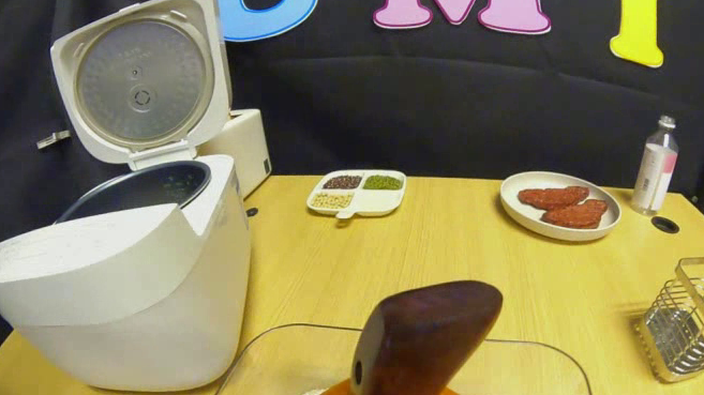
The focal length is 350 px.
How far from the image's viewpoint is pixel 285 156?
2.510 ft

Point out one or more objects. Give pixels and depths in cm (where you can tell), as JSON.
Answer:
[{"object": "wooden spoon", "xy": [416, 355], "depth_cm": 6.8}, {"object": "cooker", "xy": [124, 297], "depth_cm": 16.9}, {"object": "small bottle", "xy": [656, 164], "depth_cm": 40.8}, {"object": "clear container", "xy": [264, 371]}]

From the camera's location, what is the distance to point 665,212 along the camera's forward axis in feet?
1.46

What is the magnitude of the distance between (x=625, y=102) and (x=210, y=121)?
0.83 m

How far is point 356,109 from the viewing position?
2.288 feet

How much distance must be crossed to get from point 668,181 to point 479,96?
16.53 inches

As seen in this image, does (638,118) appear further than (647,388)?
Yes

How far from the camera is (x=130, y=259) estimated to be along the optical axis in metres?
0.17

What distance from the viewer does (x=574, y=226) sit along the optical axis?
1.391 feet

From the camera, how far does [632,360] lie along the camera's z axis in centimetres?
21.1

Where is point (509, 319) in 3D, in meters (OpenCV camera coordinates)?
(0.159, 0.138, 0.301)

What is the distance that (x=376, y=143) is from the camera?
73.0cm

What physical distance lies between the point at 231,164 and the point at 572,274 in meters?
0.43

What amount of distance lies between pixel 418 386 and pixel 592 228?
0.48 meters

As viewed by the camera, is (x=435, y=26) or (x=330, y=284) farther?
(x=435, y=26)

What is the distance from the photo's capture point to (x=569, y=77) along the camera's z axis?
591 millimetres

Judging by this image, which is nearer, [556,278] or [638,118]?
[556,278]

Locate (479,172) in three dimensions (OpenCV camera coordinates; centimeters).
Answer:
(28.3, -6.7, 73.2)
